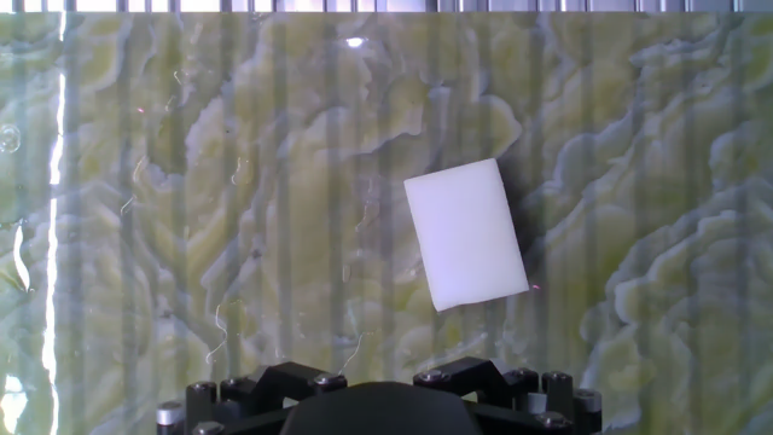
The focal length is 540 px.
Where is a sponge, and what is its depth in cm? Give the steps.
Location: (457, 199)
Edge pixels: (450, 169), (482, 301)
Apparent size = √((482 − 450)² + (301 − 169)²) = 136 px
Physical size ≈ 9.5 cm
Distance = focal length × physical size / apparent size = 540 × 9.5 / 136 = 37.7 cm
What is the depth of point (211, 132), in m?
0.41
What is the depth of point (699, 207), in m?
0.41
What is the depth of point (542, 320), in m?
0.41
